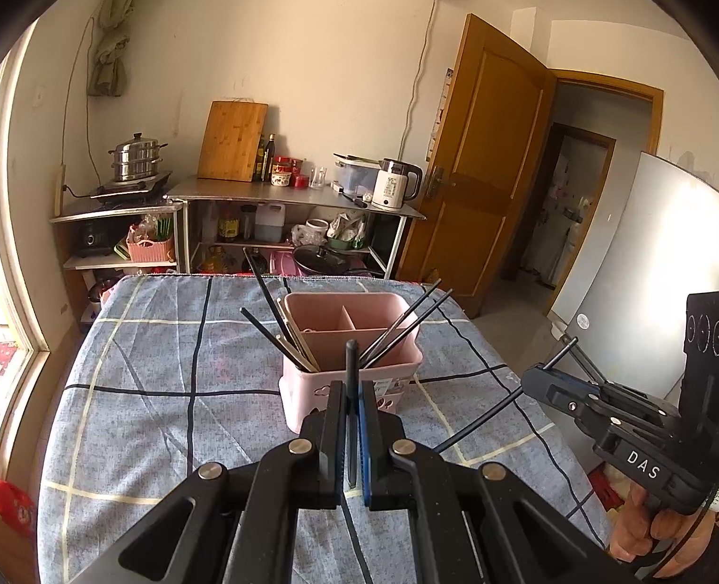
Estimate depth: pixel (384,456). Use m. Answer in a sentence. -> It's 0.07 m away.
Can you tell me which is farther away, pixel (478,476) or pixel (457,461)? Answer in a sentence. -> That's pixel (457,461).
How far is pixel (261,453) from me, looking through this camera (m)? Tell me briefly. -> Roughly 0.27 m.
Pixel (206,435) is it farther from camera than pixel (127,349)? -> no
